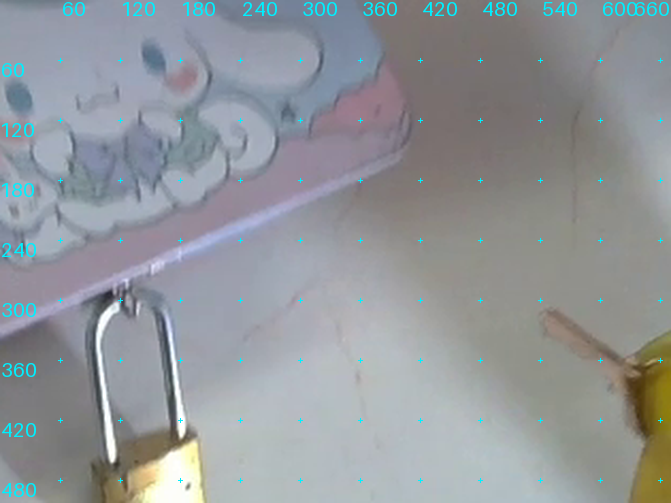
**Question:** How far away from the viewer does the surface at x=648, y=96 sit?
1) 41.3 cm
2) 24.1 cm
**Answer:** 1) 41.3 cm

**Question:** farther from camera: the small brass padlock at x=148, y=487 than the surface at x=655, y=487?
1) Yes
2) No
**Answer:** 1) Yes

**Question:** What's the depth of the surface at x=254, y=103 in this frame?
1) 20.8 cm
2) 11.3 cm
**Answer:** 1) 20.8 cm

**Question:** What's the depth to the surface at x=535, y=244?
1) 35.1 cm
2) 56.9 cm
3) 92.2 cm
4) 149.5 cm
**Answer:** 1) 35.1 cm

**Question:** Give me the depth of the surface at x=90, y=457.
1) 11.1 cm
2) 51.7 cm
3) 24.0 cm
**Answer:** 3) 24.0 cm

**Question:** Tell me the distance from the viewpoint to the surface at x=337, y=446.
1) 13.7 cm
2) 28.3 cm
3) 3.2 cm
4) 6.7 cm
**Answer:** 2) 28.3 cm

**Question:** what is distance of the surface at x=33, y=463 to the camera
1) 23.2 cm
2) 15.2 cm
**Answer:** 1) 23.2 cm

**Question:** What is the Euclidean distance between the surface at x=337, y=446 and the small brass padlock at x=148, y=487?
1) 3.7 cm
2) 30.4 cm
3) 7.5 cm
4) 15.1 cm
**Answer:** 3) 7.5 cm

